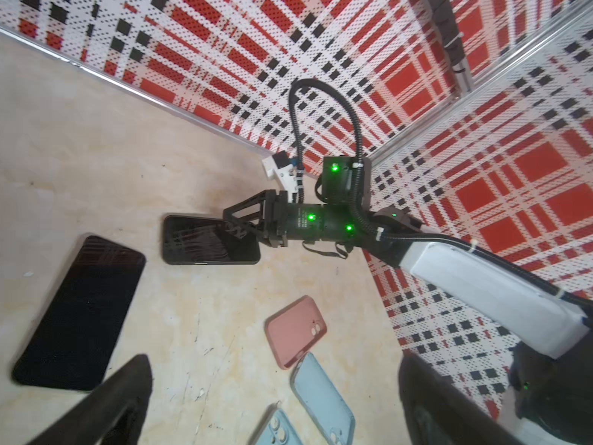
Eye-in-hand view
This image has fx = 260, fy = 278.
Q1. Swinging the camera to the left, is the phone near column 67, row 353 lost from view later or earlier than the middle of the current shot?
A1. Later

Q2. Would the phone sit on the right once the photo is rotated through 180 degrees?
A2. Yes

